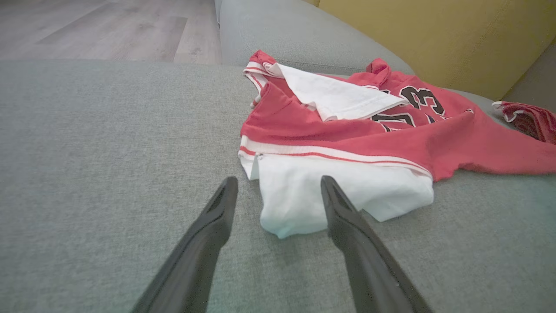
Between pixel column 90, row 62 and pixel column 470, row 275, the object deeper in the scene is pixel column 90, row 62.
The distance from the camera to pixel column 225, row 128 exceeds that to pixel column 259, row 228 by 6.0 cm.
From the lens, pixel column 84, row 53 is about 104.7 cm away.
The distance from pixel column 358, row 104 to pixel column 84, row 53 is 145.3 cm.
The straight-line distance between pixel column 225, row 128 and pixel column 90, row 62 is 23.7 cm.
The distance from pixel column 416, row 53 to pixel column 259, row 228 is 85.0 cm.
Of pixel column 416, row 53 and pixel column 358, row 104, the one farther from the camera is pixel column 416, row 53.
